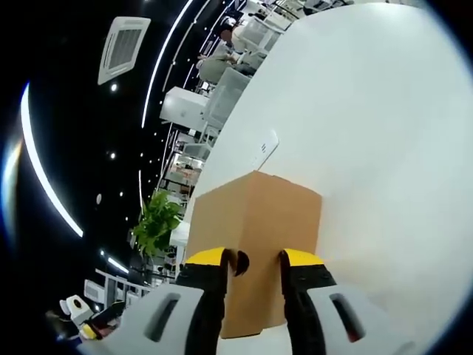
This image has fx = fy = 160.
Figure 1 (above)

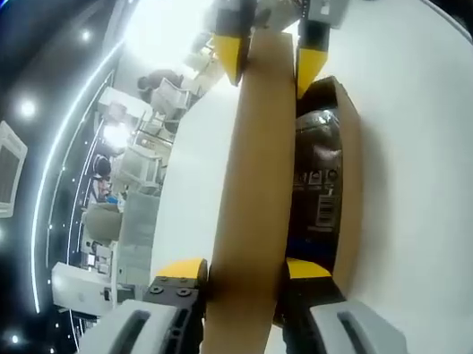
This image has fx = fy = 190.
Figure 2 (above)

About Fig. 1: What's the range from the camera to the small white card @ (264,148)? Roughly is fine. 13 in
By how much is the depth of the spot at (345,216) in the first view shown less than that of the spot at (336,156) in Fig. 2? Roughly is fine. 2 in
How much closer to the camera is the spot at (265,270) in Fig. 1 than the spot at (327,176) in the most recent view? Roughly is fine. 3 in
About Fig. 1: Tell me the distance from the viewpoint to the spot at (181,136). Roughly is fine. 202 in
